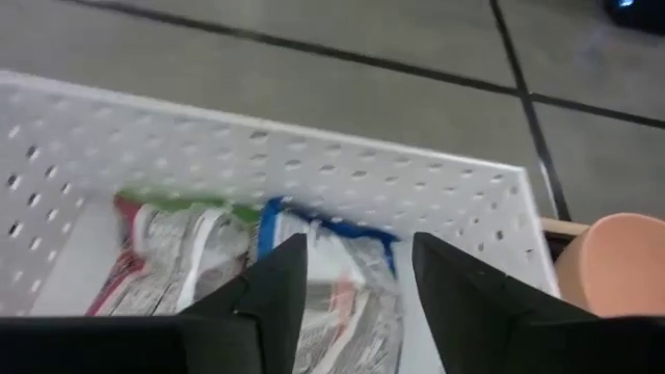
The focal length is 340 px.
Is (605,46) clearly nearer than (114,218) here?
No

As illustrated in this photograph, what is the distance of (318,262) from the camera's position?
0.21 m

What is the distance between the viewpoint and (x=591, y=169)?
68.49 inches

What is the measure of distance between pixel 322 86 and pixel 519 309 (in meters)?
1.71

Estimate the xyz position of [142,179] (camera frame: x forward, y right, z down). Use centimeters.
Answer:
(22.0, -12.6, -0.7)

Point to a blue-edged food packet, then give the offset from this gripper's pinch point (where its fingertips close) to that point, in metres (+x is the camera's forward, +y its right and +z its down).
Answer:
(335, 272), offset (0.096, -0.010, 0.031)

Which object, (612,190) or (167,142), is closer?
(167,142)

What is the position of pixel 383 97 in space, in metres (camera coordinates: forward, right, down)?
(1.727, 0.253, -0.478)

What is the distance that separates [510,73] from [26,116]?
235.8 cm

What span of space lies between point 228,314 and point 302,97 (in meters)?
1.64

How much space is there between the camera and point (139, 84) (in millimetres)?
1472

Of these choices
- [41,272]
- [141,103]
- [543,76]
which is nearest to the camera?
[141,103]

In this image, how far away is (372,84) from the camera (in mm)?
1761

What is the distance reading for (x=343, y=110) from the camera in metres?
1.62

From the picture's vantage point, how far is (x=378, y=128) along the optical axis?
160.5cm

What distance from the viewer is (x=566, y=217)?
1532 millimetres

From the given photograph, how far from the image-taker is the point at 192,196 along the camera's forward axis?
23.5 cm

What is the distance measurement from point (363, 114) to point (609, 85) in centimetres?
179.7
